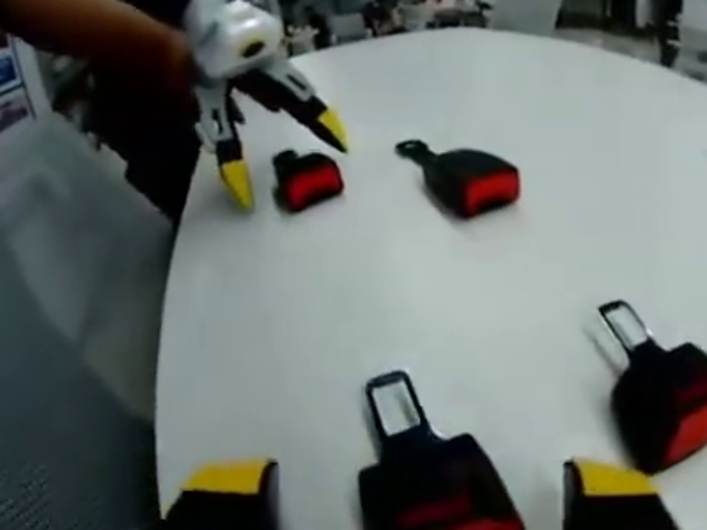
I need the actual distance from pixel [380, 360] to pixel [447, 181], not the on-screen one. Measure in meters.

approximately 0.142 m

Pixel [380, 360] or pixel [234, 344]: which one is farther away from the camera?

pixel [234, 344]

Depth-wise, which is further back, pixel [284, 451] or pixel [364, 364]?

pixel [364, 364]

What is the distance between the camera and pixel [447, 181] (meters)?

approximately 0.257 m

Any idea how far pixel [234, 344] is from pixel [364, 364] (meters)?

approximately 0.083 m

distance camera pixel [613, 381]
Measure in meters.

approximately 0.137 m

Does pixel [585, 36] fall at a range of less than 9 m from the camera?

yes

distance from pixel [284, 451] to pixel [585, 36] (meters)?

approximately 6.310 m

